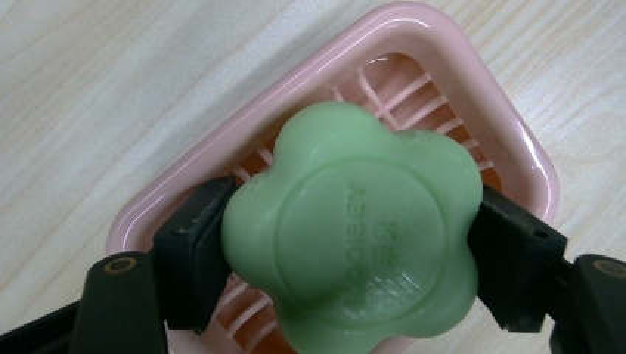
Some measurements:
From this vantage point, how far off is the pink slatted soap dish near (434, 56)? Roughly 9.5 centimeters
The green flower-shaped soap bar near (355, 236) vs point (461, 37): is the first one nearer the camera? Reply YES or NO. YES
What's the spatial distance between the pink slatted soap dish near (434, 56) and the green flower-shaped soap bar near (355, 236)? Roughly 6.2 centimeters
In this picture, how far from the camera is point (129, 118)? Roughly 11.6 centimeters
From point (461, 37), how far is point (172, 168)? Roughly 8.9 centimeters
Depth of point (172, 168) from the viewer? Roughly 8.9 centimeters
